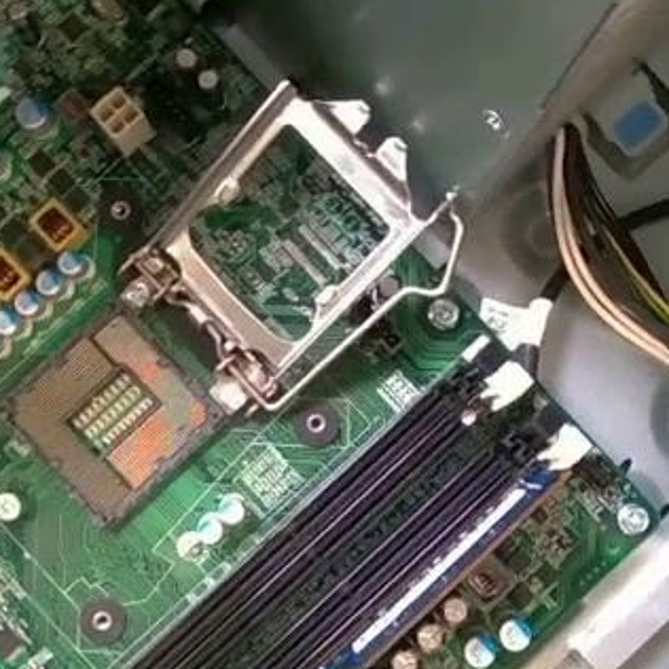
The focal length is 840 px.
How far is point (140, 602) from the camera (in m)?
0.215
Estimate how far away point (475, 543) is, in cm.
18.7
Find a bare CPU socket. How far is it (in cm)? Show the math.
Location: (113, 411)
Edges: (60, 357), (166, 475)
Size in the image = √((166 - 60)² + (475 - 357)²) = 159 px
Actual size ≈ 4.0 cm
Distance from the camera = focal length × actual size / size in the image = 840 × 4.0 / 159 = 21.1 cm
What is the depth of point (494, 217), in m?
0.227
